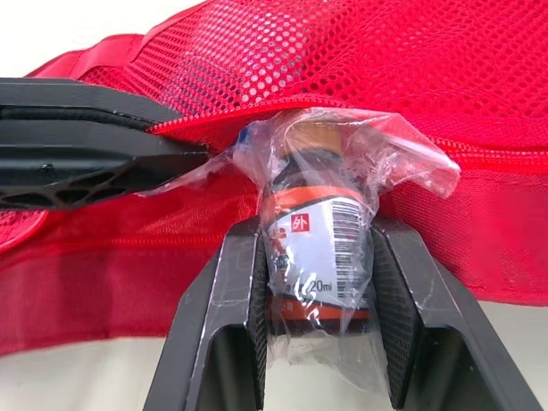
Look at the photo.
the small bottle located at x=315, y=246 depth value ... 2.9 inches
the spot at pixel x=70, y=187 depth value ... 3.7 inches
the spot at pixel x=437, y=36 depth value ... 4.7 inches
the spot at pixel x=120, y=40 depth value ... 8.3 inches
